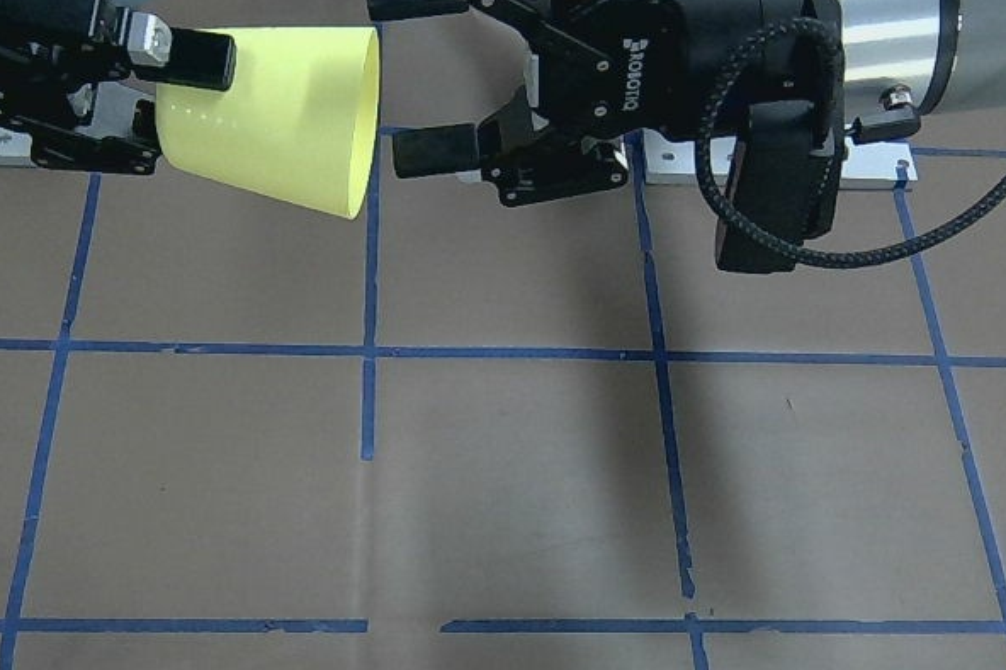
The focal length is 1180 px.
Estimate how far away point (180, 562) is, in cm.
87.1
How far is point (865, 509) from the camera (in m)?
0.917
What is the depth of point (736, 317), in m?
1.003
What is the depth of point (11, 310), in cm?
97.6
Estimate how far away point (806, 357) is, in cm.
98.7
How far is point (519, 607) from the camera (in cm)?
86.5
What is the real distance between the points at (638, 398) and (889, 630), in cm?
25.9
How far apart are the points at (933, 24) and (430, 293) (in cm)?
58.7
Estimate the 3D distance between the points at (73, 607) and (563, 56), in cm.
56.5
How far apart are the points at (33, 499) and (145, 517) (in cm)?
8.7
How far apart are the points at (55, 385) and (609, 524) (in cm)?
45.0
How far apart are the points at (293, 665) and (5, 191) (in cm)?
51.3
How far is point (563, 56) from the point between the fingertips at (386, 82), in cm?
7.5
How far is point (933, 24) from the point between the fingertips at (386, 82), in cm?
21.3
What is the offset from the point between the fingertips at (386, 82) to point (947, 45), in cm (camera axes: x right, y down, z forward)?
21.7, -0.4, -3.3
